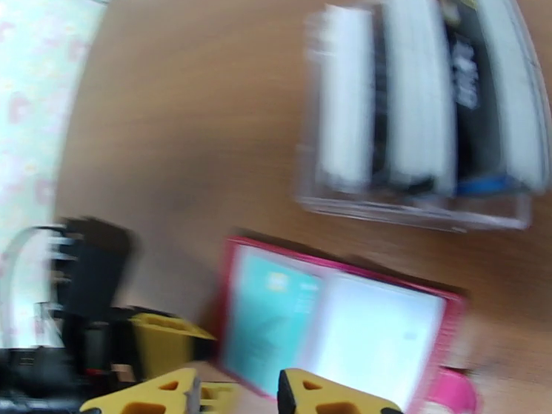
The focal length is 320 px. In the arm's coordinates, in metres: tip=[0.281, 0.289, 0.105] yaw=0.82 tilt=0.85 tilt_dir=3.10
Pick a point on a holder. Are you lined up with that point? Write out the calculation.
Holder: pixel (411, 207)
Going straight down, the gripper lands at: (353, 320)
Gap right in the picture: about 0.035 m
Gap up in the picture: about 0.060 m
Picture right, in the arm's axes = (cos(yaw), sin(yaw)) = (cos(0.82), sin(0.82)) = (0.682, 0.731)
Picture up, in the arm's axes = (-sin(yaw), cos(yaw)) = (-0.731, 0.682)
Move = gap right * picture right + gap up * picture up = 0.035 * (0.682, 0.731) + 0.060 * (-0.731, 0.682) = (-0.020, 0.067) m
Target = tip + move = (0.281, 0.289) + (-0.020, 0.067) = (0.261, 0.356) m
Length of the move = sqrt((-0.020)^2 + 0.067^2) = 0.070 m
Lined up (within 0.02 m)? 0.070 >= 0.02, so no
